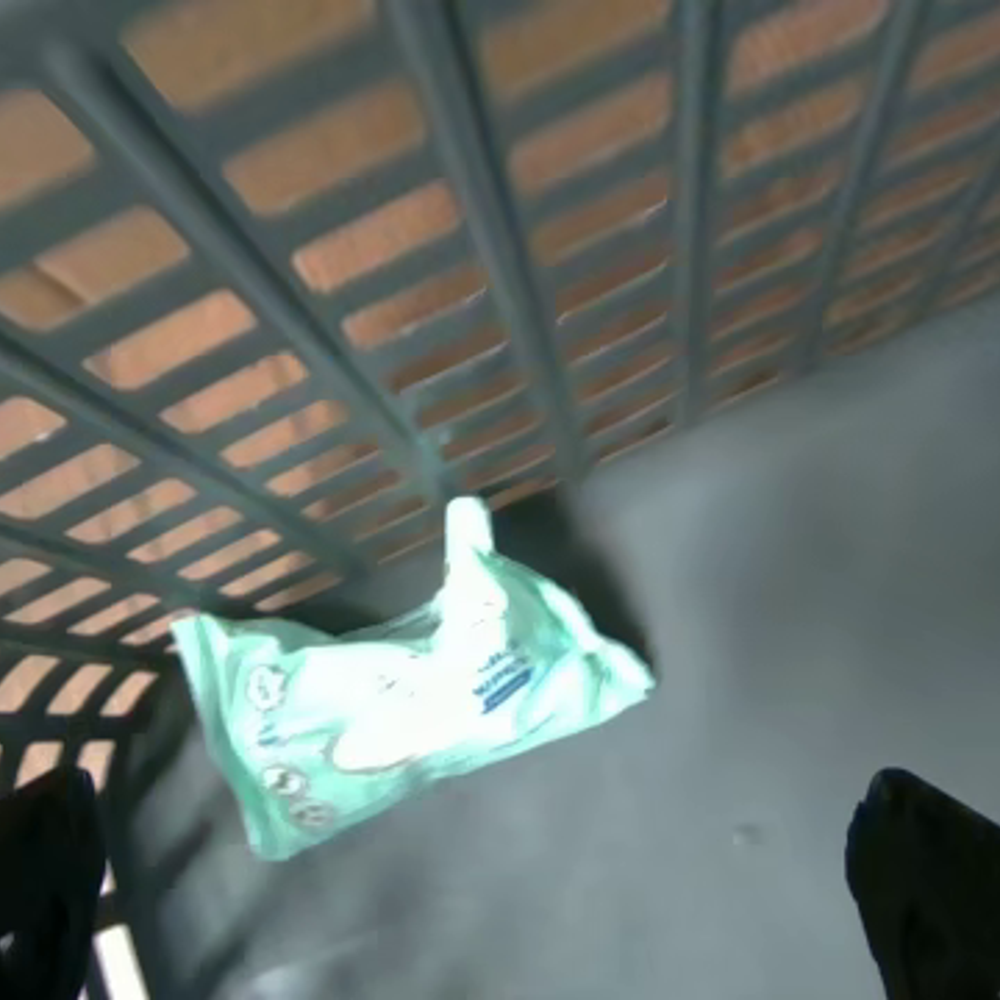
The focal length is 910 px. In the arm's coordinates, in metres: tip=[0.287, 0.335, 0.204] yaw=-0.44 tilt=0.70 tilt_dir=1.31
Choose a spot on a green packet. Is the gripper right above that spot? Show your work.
Green packet: at (406, 690)
Going straight down, the gripper lands at: (563, 750)
Offset right in the picture ≈ -0.040 m
Offset up in the picture ≈ 0.017 m
Picture right, in the arm's axes = (cos(yaw), sin(yaw)) = (cos(-0.44), sin(-0.44)) = (0.905, -0.426)
Picture up, in the arm's axes = (-sin(yaw), cos(yaw)) = (0.426, 0.905)
Move = offset right * picture right + offset up * picture up = -0.040 * (0.905, -0.426) + 0.017 * (0.426, 0.905) = (-0.029, 0.032) m
Goal = tip + move = (0.287, 0.335) + (-0.029, 0.032) = (0.258, 0.367) m
Length of the move = sqrt((-0.029)^2 + 0.032^2) = 0.043 m
Lined up (within 0.02 m)? 0.043 >= 0.02, so no
